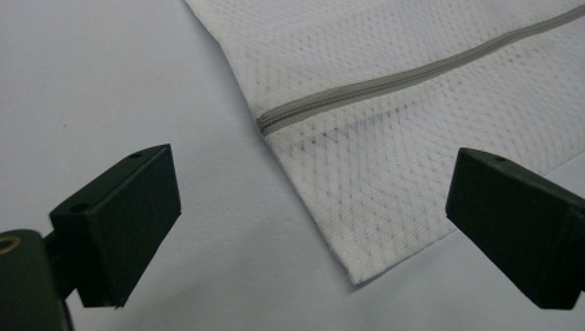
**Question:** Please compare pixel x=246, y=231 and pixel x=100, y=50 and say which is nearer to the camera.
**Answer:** Pixel x=246, y=231

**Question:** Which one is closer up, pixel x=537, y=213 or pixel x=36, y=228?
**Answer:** Pixel x=537, y=213

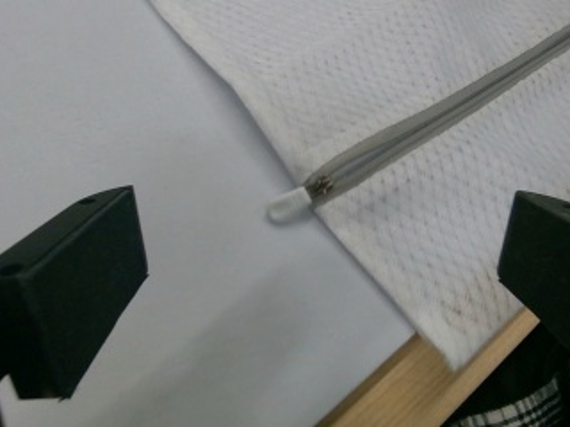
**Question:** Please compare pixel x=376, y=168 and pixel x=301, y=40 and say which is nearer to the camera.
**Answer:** Pixel x=376, y=168

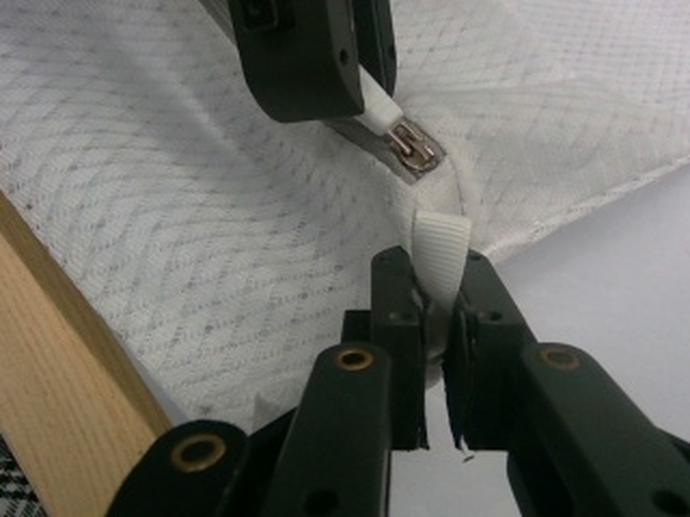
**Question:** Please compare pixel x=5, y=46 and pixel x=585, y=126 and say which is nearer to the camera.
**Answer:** Pixel x=5, y=46

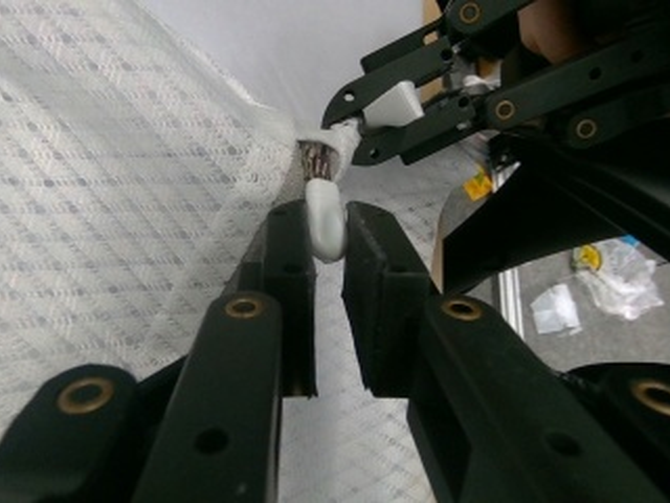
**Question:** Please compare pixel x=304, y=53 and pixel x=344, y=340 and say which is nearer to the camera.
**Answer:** Pixel x=344, y=340

